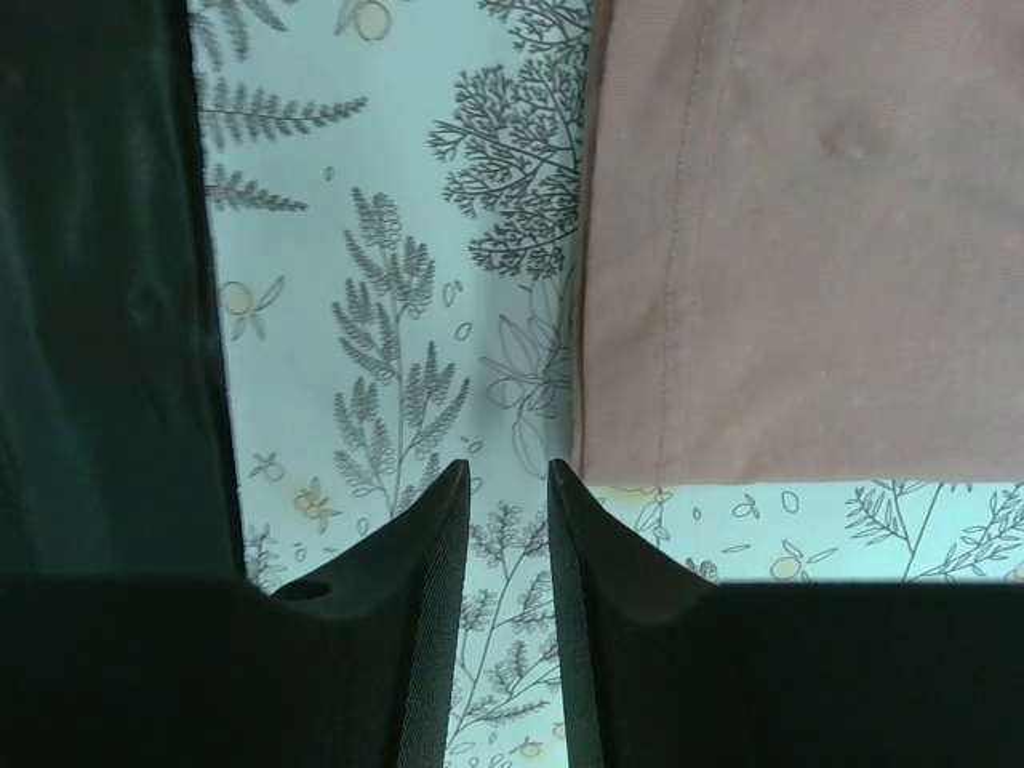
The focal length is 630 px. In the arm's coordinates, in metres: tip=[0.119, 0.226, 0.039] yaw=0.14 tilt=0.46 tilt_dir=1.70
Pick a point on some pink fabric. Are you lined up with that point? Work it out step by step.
Pink fabric: pixel (802, 288)
Where the gripper would land: (507, 422)
Offset right in the image ~ 0.074 m
Offset up in the image ~ 0.038 m
Image right, in the arm's axes = (cos(yaw), sin(yaw)) = (cos(0.14), sin(0.14)) = (0.990, 0.140)
Image up, in the arm's axes = (-sin(yaw), cos(yaw)) = (-0.140, 0.990)
Move = offset right * image right + offset up * image up = 0.074 * (0.990, 0.140) + 0.038 * (-0.140, 0.990) = (0.068, 0.048) m
Target = tip + move = (0.119, 0.226) + (0.068, 0.048) = (0.187, 0.274) m
Distance to move = sqrt(0.068**2 + 0.048**2) = 0.083 m
Lined up (within 0.02 m)? 0.083 >= 0.02, so no
